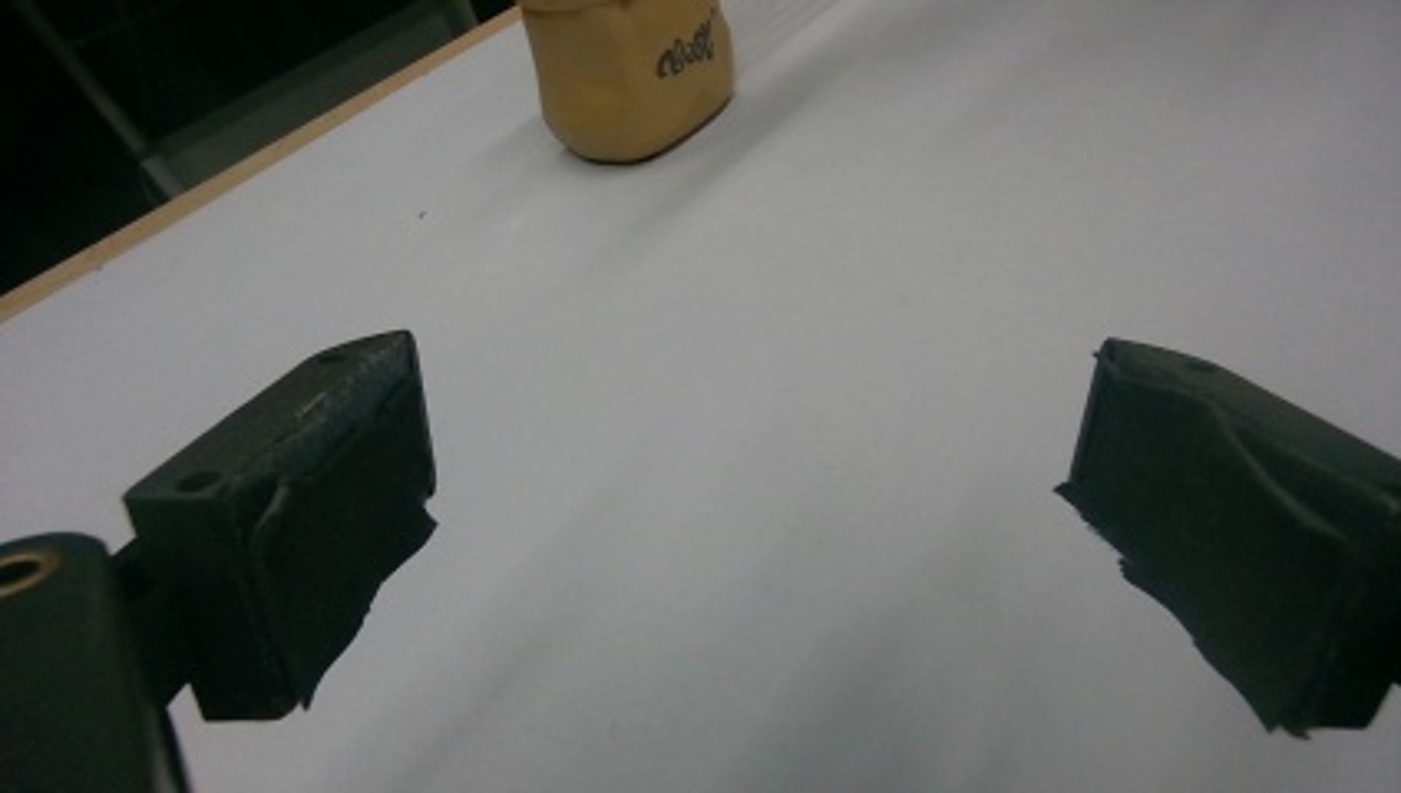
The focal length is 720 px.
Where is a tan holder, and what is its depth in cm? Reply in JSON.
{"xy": [636, 57], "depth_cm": 26.1}
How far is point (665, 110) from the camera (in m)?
0.28
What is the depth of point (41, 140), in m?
1.24
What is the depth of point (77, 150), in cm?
126.8
